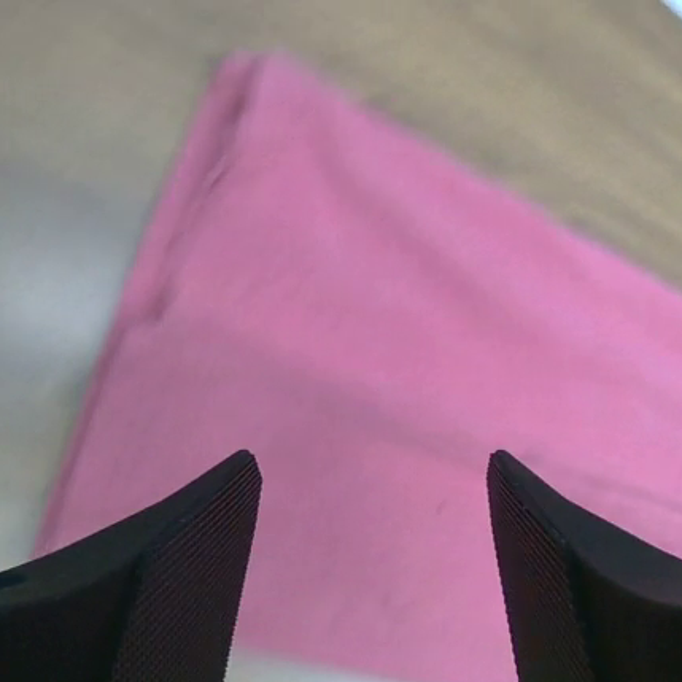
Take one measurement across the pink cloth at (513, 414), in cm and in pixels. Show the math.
True size ≈ 24.4 cm
Endpoints: (395, 677), (590, 244)
Size in the image = √((590 − 395)² + (677 − 244)²) = 475 px
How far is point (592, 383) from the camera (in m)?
0.337
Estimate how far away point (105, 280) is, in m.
0.247
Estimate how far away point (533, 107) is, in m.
0.319
